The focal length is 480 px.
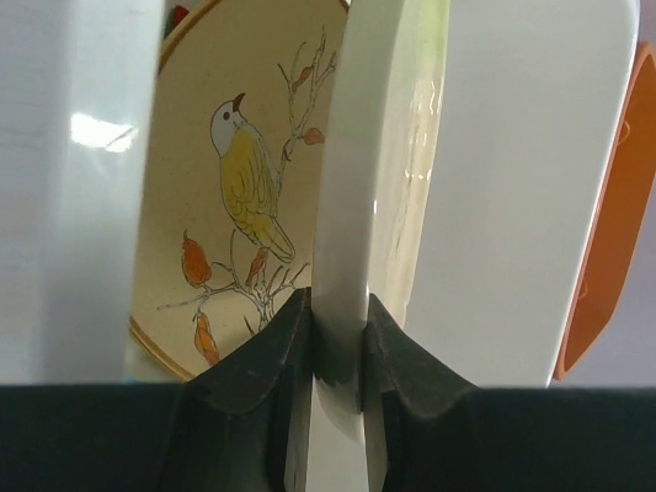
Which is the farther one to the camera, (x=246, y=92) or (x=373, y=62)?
(x=246, y=92)

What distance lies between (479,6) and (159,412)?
317 millimetres

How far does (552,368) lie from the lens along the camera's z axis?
336mm

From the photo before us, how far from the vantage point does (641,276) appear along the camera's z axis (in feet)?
2.451

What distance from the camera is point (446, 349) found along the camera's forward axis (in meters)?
0.372

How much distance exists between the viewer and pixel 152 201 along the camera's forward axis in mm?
182

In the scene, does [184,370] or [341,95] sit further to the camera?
[184,370]

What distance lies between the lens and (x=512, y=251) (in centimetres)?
34.6

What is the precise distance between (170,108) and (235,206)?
61mm

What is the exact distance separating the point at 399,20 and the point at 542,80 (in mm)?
261

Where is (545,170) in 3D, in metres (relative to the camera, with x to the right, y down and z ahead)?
(0.152, -0.053, 0.331)

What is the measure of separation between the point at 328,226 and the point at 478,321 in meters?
0.279

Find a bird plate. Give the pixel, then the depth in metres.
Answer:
[234,188], 0.223 metres

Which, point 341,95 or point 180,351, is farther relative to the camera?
point 180,351

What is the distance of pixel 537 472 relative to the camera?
0.030m

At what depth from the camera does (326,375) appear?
0.130m

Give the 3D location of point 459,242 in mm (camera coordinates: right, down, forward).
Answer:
(101, -2, 367)

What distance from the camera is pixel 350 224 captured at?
0.361 feet
